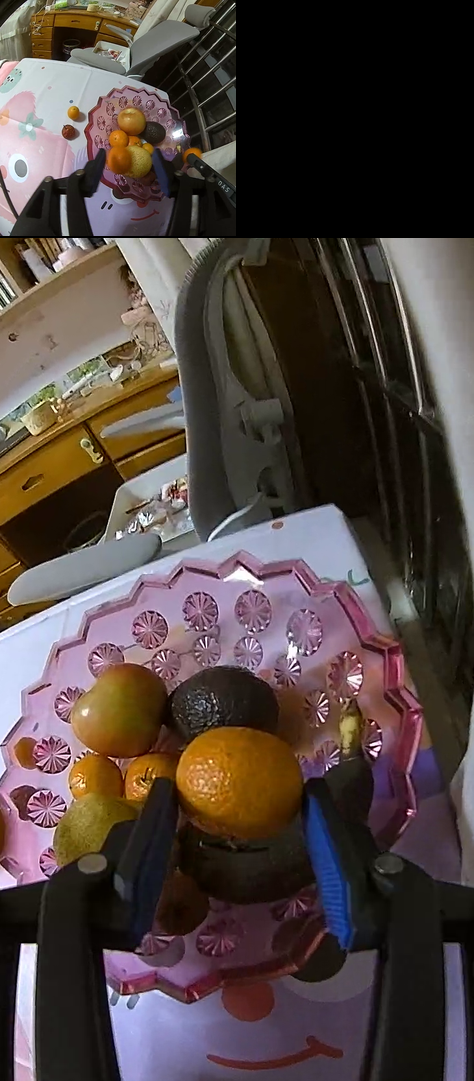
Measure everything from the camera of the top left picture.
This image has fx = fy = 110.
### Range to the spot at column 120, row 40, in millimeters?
845 millimeters.

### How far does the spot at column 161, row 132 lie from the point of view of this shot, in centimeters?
26.4 centimeters.

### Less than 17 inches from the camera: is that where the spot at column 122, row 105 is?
Yes.

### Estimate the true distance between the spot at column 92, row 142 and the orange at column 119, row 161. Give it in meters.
0.059 meters.

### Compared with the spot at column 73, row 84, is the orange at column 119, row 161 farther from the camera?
No.

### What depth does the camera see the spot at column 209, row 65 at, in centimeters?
35.2 centimeters.

